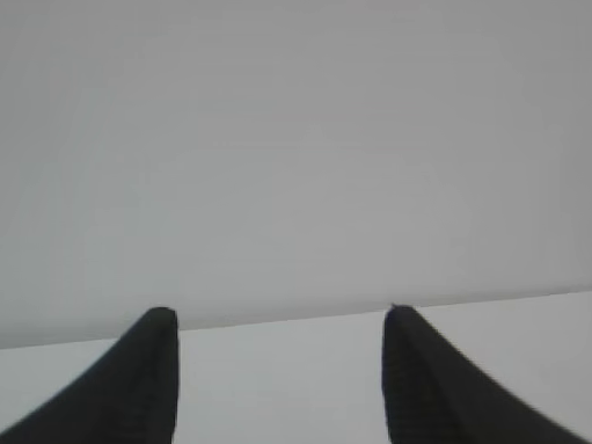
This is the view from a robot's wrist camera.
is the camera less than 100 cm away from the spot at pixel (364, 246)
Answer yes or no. Yes.
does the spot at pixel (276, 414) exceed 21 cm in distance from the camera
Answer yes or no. Yes.
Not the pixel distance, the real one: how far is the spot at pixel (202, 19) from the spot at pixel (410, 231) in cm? 33.2
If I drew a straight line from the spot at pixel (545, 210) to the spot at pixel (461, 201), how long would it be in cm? 13.4
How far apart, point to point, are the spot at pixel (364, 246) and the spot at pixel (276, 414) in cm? 22.1
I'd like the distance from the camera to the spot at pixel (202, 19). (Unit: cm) 43.1
